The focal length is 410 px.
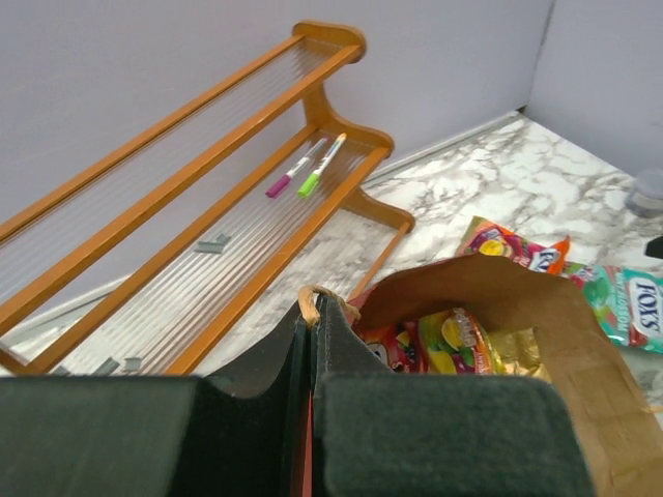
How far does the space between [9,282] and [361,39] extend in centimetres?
42.9

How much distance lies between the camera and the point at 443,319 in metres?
0.410

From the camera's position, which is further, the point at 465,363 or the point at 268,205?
the point at 268,205

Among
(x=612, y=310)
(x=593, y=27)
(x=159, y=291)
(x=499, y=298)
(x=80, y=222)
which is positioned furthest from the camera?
(x=593, y=27)

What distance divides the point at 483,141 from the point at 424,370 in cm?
58.0

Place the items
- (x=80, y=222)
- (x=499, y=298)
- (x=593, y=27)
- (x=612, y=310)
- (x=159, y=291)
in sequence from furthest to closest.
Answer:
(x=593, y=27)
(x=612, y=310)
(x=159, y=291)
(x=499, y=298)
(x=80, y=222)

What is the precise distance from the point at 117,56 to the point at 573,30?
76.9 cm

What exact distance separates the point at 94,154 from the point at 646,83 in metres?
0.861

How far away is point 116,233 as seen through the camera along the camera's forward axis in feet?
1.016

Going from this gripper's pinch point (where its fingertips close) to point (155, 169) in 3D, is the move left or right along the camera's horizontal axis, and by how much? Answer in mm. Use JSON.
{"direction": "left", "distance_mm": 157}

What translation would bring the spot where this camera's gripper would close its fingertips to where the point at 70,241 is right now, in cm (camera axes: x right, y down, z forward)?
(-20.6, -2.8, 17.6)

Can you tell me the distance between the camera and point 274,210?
515mm

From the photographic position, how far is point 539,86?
85.7cm

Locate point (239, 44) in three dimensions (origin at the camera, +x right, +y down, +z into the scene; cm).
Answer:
(-12.3, -27.0, 51.9)

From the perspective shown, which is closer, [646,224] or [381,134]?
[381,134]

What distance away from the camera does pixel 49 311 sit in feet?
2.073

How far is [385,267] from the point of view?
63.2 cm

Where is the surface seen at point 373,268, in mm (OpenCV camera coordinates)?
(56, 22, 599)

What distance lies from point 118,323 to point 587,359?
1.510 feet

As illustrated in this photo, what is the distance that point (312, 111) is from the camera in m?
0.604

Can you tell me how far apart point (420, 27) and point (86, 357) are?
2.118ft

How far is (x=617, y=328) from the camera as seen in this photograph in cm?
48.0

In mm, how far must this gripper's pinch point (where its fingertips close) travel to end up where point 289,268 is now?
502

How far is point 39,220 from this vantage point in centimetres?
33.5

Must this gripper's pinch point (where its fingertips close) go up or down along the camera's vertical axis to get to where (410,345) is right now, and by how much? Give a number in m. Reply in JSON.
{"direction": "down", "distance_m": 0.077}

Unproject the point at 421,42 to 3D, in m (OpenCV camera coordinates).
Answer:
(0.140, -0.345, 0.659)

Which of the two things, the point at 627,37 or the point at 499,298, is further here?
the point at 627,37
